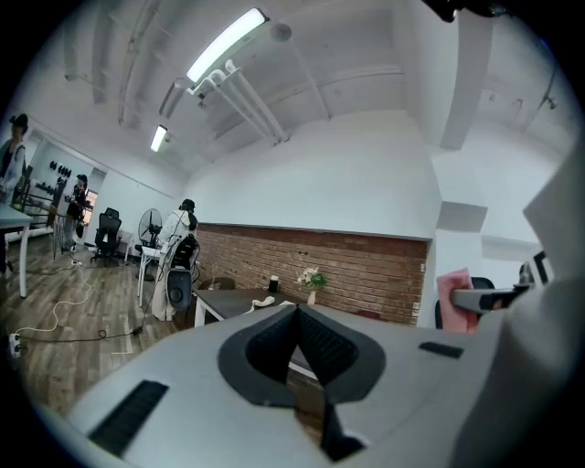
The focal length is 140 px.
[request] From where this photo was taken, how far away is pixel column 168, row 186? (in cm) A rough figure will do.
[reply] 340 centimeters from the camera.
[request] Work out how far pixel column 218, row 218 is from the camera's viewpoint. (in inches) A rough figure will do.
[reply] Pixel column 218, row 218 sits about 83 inches away.
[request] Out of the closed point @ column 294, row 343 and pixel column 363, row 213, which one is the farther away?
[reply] Pixel column 363, row 213 is farther.
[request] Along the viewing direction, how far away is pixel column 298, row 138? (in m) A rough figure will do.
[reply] Its depth is about 1.68 meters.
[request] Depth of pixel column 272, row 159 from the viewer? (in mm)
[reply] It's 1802 millimeters away.
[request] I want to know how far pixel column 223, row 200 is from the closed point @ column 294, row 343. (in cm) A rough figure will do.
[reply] About 251 centimeters, straight-line.
